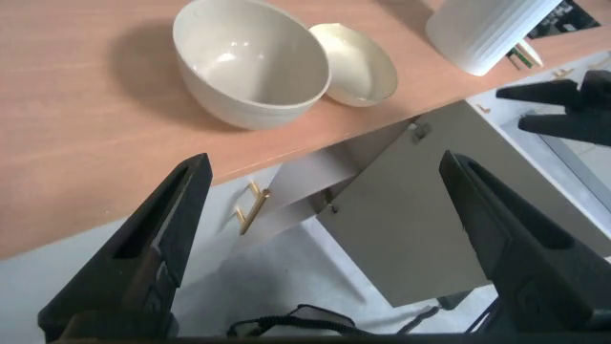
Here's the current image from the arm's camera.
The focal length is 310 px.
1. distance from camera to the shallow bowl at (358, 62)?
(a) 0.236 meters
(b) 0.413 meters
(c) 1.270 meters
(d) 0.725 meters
(b)
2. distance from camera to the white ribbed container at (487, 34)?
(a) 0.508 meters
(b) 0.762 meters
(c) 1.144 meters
(a)
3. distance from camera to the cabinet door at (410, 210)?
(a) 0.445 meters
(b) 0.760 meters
(b)
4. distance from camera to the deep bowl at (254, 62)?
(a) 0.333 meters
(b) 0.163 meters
(a)
